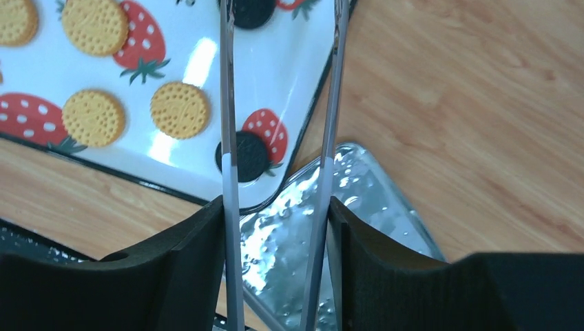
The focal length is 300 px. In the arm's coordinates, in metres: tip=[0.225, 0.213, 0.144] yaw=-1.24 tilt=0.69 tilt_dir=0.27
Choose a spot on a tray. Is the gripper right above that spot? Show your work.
Tray: at (282, 49)
Spot straight below the gripper: (276, 161)
Gap right in the picture ≈ 0.006 m
Gap up in the picture ≈ 0.096 m
Picture right, in the arm's axes = (cos(yaw), sin(yaw)) = (cos(-1.24), sin(-1.24)) = (0.325, -0.946)
Picture up, in the arm's axes = (-sin(yaw), cos(yaw)) = (0.946, 0.325)
Move = gap right * picture right + gap up * picture up = 0.006 * (0.325, -0.946) + 0.096 * (0.946, 0.325) = (0.093, 0.026) m
New position = tip + move = (0.225, 0.213) + (0.093, 0.026) = (0.318, 0.239) m
Length of the move = sqrt(0.093^2 + 0.026^2) = 0.097 m
Lined up (within 0.02 m)? 0.097 >= 0.02, so no
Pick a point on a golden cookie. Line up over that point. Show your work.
Golden cookie: at (94, 118)
Spot straight below the gripper: (276, 161)
Gap right in the picture ≈ -0.154 m
Gap up in the picture ≈ 0.039 m
Picture right, in the arm's axes = (cos(yaw), sin(yaw)) = (cos(-1.24), sin(-1.24)) = (0.325, -0.946)
Picture up, in the arm's axes = (-sin(yaw), cos(yaw)) = (0.946, 0.325)
Move = gap right * picture right + gap up * picture up = -0.154 * (0.325, -0.946) + 0.039 * (0.946, 0.325) = (-0.013, 0.158) m
New position = tip + move = (0.225, 0.213) + (-0.013, 0.158) = (0.212, 0.371) m
Length of the move = sqrt((-0.013)^2 + 0.158^2) = 0.159 m
Lined up already (within 0.02 m)? 0.159 >= 0.02, so no
